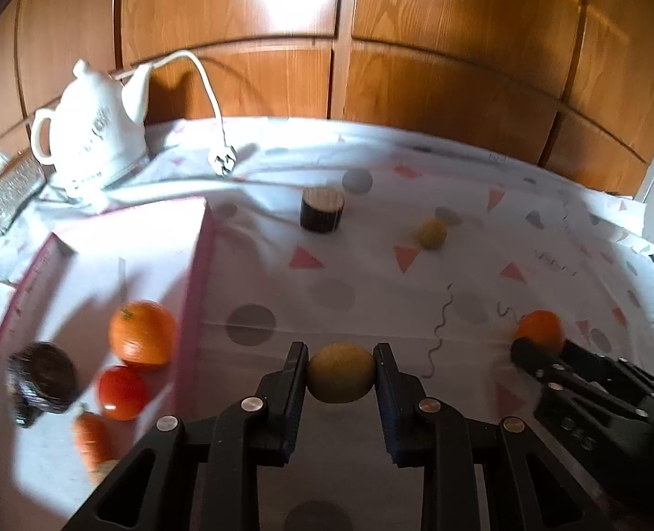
the surface at column 424, row 194 distance from lens (inches) = 10.9
the surface at column 151, row 214 depth value (inches) = 7.9
range to the surface at column 384, row 133 (inches) = 14.9
the surface at column 505, row 349 camera distance (inches) = 6.4
